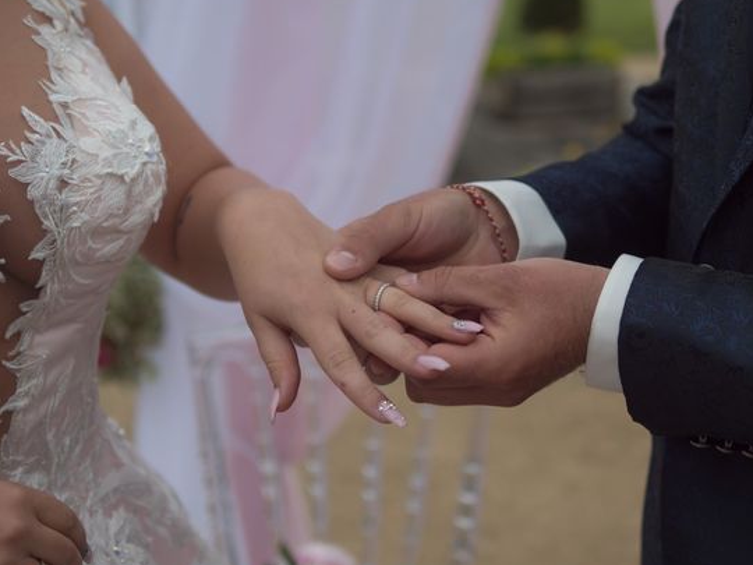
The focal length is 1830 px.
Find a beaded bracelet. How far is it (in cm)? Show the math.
Position in the image: (490, 216)
Edges: (466, 184), (511, 260)
Size in the image = sqrt((511 - 466)^2 + (260 - 184)^2) = 88 px
Physical size: about 6.7 cm
Depth = focal length * physical size / size in the image = 1830 * 6.7 / 88 = 139.3 cm
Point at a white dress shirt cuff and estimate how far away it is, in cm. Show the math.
Position in the image: (610, 327)
Edges: (597, 387), (624, 254)
Size in the image = sqrt((624 - 597)^2 + (387 - 254)^2) = 136 px
Physical size: about 9.0 cm
Depth = focal length * physical size / size in the image = 1830 * 9.0 / 136 = 121.1 cm
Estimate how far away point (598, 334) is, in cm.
121.3
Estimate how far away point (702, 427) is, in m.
1.203
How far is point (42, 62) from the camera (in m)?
1.263
